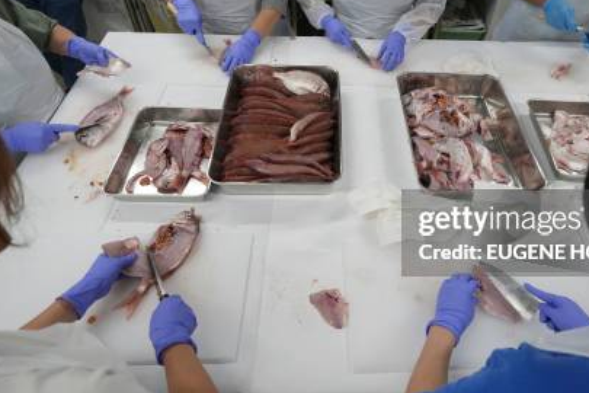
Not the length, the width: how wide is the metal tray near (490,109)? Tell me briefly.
0.312m, roughly.
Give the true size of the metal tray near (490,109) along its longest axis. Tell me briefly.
0.449m, roughly.
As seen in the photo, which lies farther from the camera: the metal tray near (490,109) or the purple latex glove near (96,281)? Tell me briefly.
The metal tray is farther.
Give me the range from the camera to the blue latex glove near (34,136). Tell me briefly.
Depth: 1.152m.
